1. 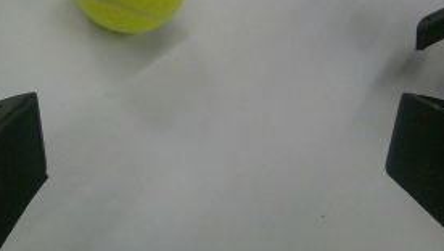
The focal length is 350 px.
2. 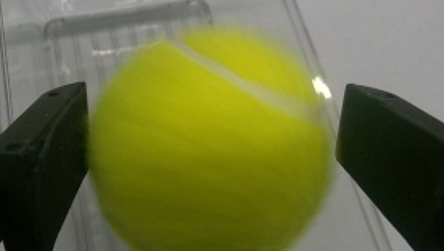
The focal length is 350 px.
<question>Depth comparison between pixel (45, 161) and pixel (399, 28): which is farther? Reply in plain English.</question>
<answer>The more distant is pixel (399, 28).</answer>
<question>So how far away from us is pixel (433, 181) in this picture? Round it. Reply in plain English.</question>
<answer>Close to 8 cm.</answer>
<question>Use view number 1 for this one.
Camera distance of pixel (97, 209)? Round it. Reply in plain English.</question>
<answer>Around 16 cm.</answer>
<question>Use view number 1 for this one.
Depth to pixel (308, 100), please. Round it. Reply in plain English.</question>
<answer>I'd say 25 cm.</answer>
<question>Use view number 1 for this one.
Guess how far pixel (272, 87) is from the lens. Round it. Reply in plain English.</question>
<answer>About 24 cm.</answer>
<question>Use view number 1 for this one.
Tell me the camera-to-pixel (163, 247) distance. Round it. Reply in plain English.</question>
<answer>Pixel (163, 247) sits about 17 cm away.</answer>
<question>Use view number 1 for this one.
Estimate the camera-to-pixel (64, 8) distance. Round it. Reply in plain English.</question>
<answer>Estimated at 19 cm.</answer>
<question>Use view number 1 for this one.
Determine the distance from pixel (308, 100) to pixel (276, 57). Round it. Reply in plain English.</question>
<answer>Roughly 4 cm in a straight line.</answer>
